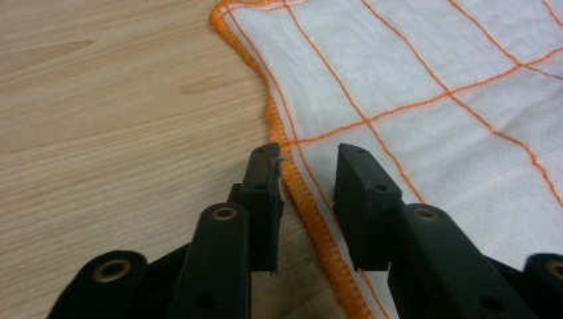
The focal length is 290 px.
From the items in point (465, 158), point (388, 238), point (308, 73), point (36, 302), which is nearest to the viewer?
point (388, 238)

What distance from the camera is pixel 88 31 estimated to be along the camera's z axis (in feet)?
0.517

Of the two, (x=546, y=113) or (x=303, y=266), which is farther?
(x=546, y=113)

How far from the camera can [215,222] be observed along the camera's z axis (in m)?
0.067

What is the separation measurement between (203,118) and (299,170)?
0.179 ft

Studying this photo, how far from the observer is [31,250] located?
10.3cm

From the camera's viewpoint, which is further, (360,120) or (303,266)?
(360,120)

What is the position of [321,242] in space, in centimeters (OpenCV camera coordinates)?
(1.4, 2.9, 10.3)

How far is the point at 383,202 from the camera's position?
7.3cm

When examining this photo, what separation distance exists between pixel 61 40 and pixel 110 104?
58 mm

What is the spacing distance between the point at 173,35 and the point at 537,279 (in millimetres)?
174

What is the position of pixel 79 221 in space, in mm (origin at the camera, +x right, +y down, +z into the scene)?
(-76, 23, 107)

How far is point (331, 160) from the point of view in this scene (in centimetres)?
11.5

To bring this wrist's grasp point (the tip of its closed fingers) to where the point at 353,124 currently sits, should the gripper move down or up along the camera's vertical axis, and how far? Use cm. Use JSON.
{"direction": "up", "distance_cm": 2.3}

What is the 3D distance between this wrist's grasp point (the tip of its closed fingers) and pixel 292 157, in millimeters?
10

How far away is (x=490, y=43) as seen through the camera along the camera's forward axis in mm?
155

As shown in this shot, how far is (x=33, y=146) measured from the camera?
4.82 inches

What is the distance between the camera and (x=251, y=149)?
12.3cm

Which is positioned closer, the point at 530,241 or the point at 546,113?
the point at 530,241

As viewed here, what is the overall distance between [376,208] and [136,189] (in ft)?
0.299

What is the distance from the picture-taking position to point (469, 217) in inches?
4.29

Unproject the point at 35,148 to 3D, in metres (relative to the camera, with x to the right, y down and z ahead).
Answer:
(-0.106, -0.005, 0.122)

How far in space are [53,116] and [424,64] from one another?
180mm

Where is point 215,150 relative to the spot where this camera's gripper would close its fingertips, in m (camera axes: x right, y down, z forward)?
(-0.037, -0.011, 0.009)

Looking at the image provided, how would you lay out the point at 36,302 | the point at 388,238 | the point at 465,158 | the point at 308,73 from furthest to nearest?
1. the point at 308,73
2. the point at 465,158
3. the point at 36,302
4. the point at 388,238

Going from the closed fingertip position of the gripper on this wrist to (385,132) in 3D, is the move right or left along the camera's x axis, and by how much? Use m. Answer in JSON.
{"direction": "right", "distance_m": 0.036}

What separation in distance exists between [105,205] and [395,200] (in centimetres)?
10.4
